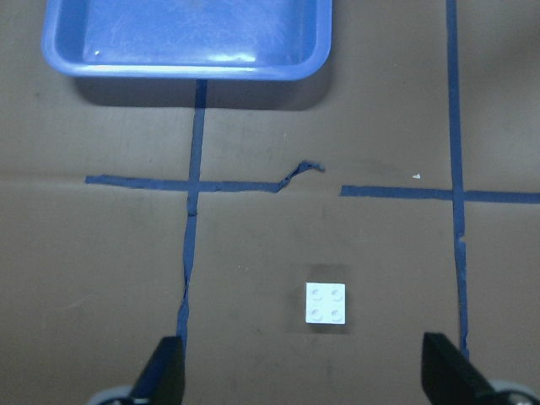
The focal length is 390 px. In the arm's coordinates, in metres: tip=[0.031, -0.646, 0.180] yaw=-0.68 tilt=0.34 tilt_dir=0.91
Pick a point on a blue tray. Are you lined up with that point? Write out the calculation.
Blue tray: pixel (257, 40)
Where the gripper would land: (288, 316)
Offset right in the picture ≈ -0.023 m
Offset up in the picture ≈ 0.259 m
Picture right, in the arm's axes = (cos(yaw), sin(yaw)) = (cos(-0.68), sin(-0.68)) = (0.778, -0.629)
Picture up, in the arm's axes = (-sin(yaw), cos(yaw)) = (0.629, 0.778)
Move = offset right · picture right + offset up · picture up = -0.023 · (0.778, -0.629) + 0.259 · (0.629, 0.778) = (0.145, 0.216) m
Target = tip + move = (0.031, -0.646) + (0.145, 0.216) = (0.176, -0.430) m
Distance to move = √(0.145² + 0.216²) = 0.260 m
Lined up (within 0.02 m)? 0.260 ≥ 0.02, so no
